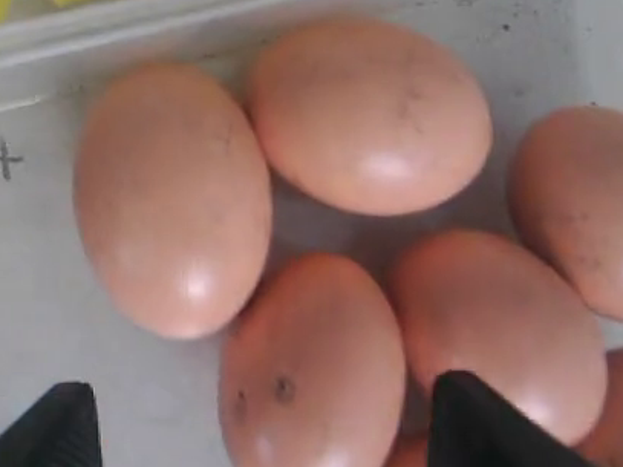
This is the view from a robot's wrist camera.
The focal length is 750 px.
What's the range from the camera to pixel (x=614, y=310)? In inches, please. 7.4 inches.
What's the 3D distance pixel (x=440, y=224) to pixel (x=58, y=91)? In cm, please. 10.6 centimeters.
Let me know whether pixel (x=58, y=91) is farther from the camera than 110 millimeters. Yes.
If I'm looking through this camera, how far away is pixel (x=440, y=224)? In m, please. 0.209 meters.
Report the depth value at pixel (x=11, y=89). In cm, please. 17.5 centimeters.
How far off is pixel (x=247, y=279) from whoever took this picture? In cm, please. 14.9 centimeters.
